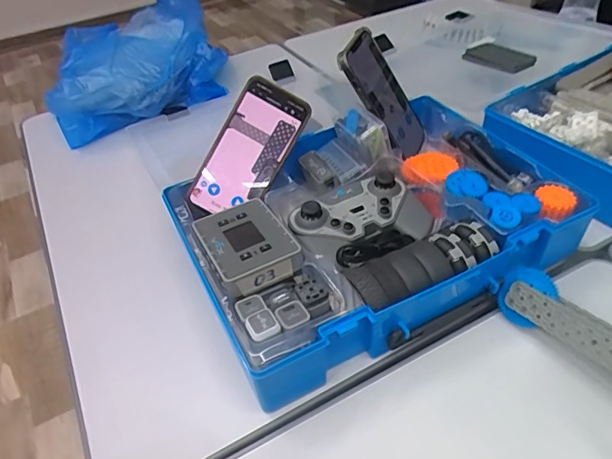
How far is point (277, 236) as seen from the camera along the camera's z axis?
432 mm

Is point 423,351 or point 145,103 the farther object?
point 145,103

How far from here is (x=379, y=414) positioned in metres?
0.389

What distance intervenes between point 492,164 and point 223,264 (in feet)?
1.030

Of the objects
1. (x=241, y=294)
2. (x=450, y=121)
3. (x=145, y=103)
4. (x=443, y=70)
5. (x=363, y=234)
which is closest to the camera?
(x=241, y=294)

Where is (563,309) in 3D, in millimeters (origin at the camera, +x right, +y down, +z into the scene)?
(215, 67, 399)

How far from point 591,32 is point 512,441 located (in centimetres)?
80.2

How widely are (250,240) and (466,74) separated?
63.4 centimetres

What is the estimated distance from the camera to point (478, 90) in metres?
0.884

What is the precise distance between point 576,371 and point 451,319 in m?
0.104

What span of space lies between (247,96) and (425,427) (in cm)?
35.9

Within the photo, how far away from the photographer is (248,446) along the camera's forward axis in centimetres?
37.4

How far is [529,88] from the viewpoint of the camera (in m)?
0.621

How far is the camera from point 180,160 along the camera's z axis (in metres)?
0.786

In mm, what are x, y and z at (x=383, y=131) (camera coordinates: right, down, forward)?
(85, -107, 517)

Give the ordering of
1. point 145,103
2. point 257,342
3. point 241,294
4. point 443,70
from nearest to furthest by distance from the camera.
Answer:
point 257,342 → point 241,294 → point 145,103 → point 443,70

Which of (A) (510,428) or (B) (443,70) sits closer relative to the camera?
(A) (510,428)

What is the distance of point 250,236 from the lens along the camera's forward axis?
441mm

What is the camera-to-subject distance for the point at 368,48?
1.737 feet

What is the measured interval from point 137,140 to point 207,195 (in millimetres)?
282

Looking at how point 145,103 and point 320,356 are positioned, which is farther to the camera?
point 145,103

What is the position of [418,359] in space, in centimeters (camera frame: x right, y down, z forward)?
(10.0, 11.6, 42.1)

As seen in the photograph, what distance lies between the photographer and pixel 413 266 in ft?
1.383
